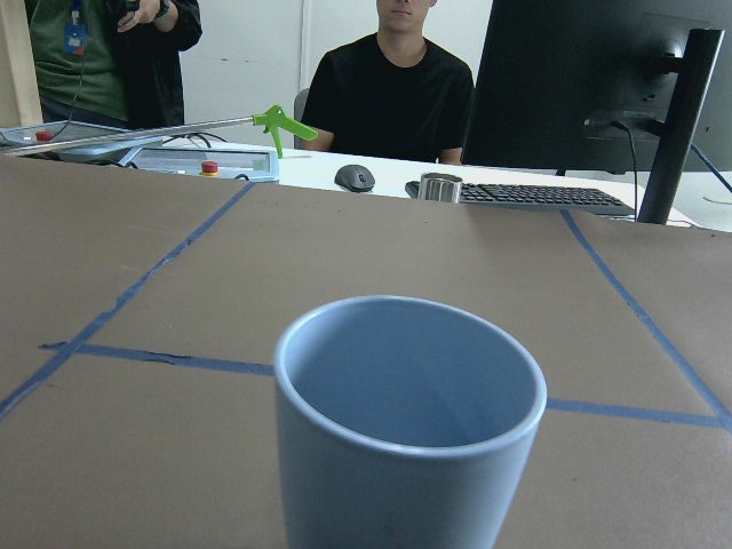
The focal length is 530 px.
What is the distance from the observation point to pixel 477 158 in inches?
28.85

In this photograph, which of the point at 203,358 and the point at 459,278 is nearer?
the point at 203,358

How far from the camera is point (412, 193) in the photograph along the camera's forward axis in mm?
1046

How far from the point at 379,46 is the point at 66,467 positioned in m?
1.457

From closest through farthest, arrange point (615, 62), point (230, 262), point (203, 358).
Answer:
point (203, 358) → point (230, 262) → point (615, 62)

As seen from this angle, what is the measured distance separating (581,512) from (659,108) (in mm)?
705

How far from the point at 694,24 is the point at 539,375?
2.563 feet

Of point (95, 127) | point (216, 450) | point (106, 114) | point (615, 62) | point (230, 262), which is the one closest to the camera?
point (216, 450)

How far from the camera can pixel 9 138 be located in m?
1.077

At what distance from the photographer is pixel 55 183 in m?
0.621

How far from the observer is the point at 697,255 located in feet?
1.918

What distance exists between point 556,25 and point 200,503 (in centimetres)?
68.3

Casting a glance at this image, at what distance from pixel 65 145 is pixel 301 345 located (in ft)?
3.445

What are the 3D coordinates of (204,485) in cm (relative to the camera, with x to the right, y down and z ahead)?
(-7.4, 9.6, 23.8)

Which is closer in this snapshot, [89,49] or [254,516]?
[254,516]

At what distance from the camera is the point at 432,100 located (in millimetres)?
1478

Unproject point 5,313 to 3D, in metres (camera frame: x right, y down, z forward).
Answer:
(-0.243, 0.028, 0.353)

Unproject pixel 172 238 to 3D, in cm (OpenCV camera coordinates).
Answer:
(-18.4, -3.2, 49.9)

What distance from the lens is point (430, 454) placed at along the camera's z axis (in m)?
0.120

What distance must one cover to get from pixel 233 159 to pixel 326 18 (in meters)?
1.552

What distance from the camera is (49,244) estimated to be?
0.461 metres

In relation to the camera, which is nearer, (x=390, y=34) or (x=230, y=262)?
(x=230, y=262)

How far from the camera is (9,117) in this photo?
128.9 cm
